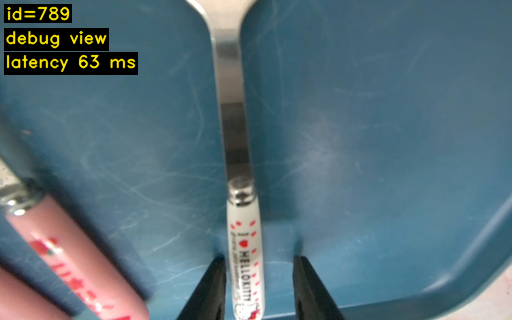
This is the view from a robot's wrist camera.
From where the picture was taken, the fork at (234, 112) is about 2.1 inches away.
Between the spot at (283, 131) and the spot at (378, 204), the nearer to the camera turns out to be the spot at (283, 131).
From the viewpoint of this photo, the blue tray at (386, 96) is 2.2 inches away.
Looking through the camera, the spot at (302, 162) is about 2.6 inches away.
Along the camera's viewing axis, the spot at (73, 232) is 2.8 inches out.
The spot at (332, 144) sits 2.5 inches from the camera.
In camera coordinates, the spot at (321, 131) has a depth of 2.4 inches.
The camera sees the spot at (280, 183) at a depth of 2.8 inches.
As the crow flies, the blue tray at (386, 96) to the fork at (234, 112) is 1.6 inches.
